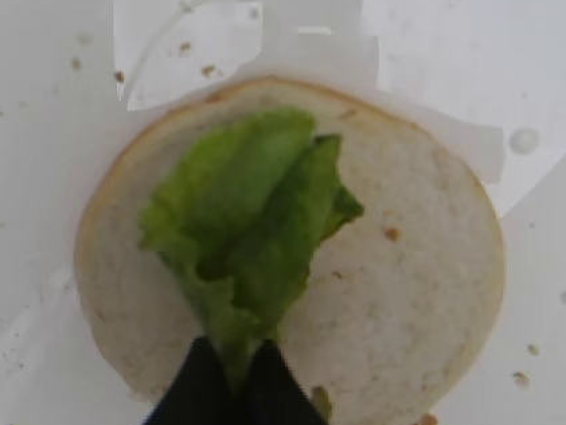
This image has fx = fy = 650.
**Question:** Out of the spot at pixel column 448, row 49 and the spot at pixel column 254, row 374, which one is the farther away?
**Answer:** spot at pixel column 448, row 49

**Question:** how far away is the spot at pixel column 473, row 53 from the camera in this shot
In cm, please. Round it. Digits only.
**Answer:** 14

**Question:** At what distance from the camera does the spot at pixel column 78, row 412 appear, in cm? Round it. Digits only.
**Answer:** 18

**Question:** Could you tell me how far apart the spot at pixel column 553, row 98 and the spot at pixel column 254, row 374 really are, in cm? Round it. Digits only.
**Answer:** 9

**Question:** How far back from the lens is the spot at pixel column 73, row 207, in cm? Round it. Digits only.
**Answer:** 16

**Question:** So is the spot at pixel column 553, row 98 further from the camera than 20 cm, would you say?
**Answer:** No.

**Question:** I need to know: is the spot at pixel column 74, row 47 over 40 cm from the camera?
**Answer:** No.

